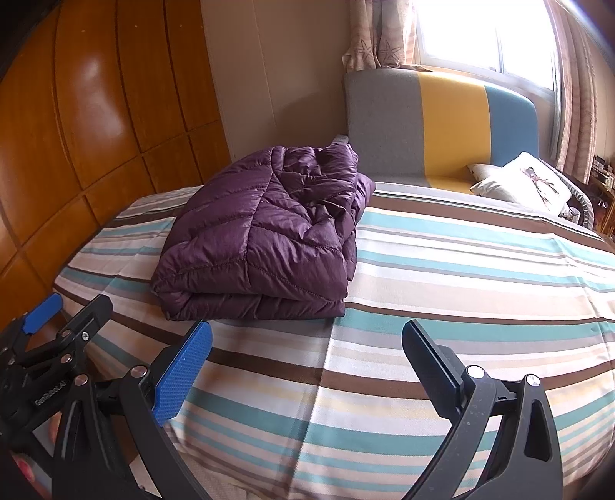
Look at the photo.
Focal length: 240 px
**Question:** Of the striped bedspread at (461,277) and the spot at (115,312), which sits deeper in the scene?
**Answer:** the spot at (115,312)

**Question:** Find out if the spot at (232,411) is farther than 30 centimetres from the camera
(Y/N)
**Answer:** N

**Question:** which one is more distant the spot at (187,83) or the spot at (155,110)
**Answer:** the spot at (187,83)

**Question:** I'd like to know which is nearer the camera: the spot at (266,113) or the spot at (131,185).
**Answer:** the spot at (131,185)

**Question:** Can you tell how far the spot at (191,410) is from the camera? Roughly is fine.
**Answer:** about 16 centimetres

